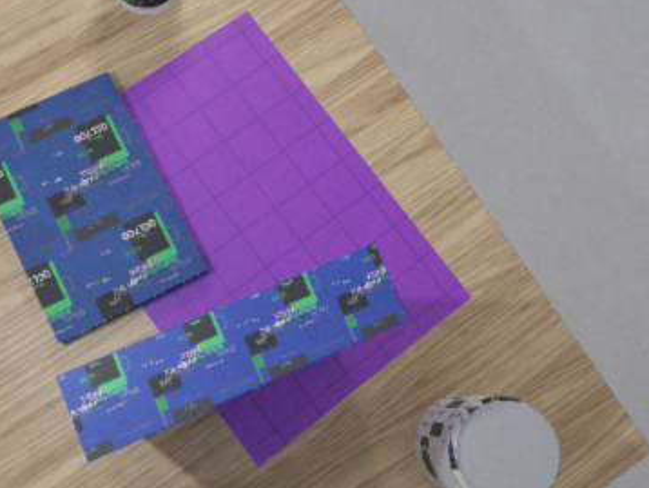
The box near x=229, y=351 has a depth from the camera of 470 millimeters.
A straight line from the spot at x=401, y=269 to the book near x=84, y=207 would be 303 millimeters long.
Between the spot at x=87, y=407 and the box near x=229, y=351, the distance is 83 millimeters.
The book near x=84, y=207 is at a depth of 747 millimeters.
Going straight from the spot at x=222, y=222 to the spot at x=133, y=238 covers 85 millimeters.
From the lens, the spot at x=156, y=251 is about 749 millimeters away.
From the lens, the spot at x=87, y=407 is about 455 millimeters away.
